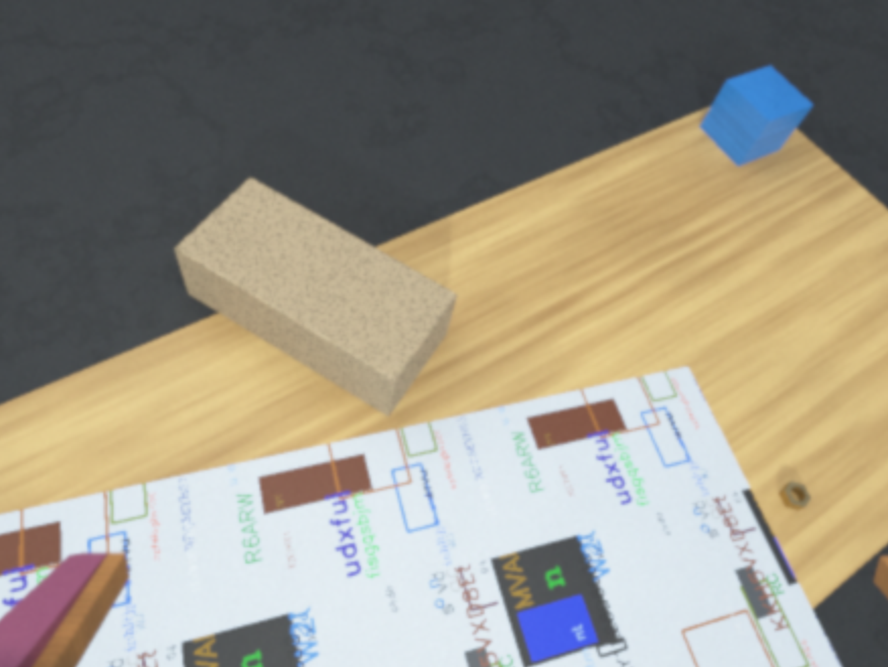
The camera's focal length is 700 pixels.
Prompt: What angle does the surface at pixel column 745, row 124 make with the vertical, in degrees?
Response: 0

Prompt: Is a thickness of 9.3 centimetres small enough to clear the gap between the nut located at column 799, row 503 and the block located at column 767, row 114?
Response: Yep.

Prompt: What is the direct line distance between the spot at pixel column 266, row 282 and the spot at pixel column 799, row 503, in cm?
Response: 23.1

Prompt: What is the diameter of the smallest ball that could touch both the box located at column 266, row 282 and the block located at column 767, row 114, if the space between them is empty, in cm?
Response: 20.4

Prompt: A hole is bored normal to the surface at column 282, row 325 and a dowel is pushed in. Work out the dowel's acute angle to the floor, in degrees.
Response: 1

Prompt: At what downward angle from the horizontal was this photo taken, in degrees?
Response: 59

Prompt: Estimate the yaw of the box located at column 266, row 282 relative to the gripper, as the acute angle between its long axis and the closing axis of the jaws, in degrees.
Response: 31

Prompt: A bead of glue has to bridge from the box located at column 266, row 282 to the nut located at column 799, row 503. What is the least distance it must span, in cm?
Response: 15.3

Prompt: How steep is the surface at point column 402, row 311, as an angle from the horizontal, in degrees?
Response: 0

